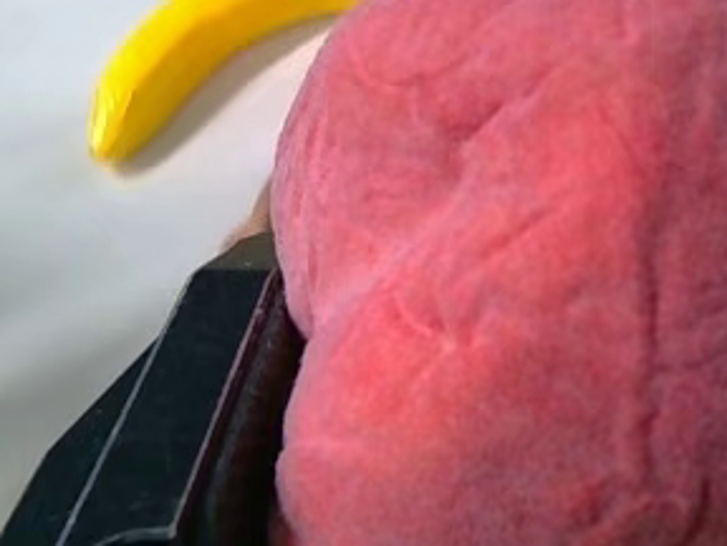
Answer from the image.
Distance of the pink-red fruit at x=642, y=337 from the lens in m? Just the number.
0.06
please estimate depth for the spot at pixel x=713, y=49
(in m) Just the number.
0.06
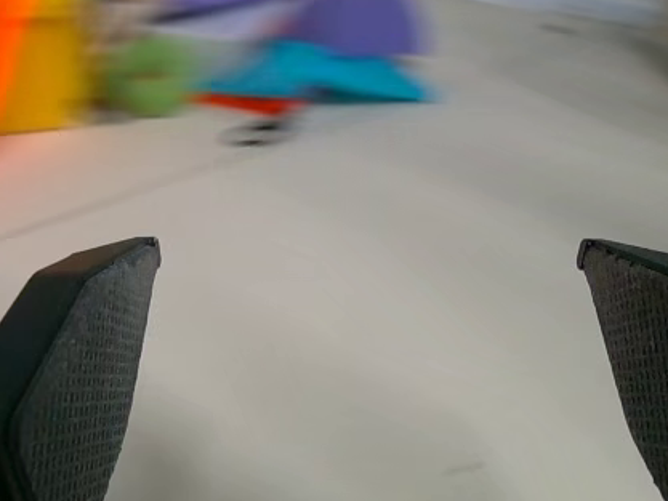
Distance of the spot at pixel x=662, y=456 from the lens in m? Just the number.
0.08
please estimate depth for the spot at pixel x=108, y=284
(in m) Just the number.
0.08
